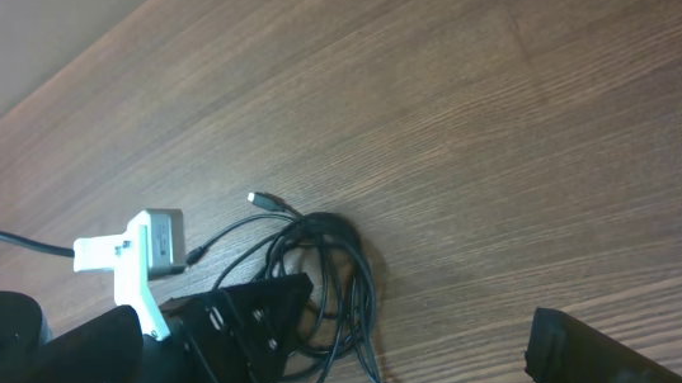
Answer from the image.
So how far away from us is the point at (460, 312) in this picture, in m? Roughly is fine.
0.28
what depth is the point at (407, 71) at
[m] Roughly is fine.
0.34
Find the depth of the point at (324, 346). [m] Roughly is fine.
0.32
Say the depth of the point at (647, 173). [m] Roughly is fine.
0.25
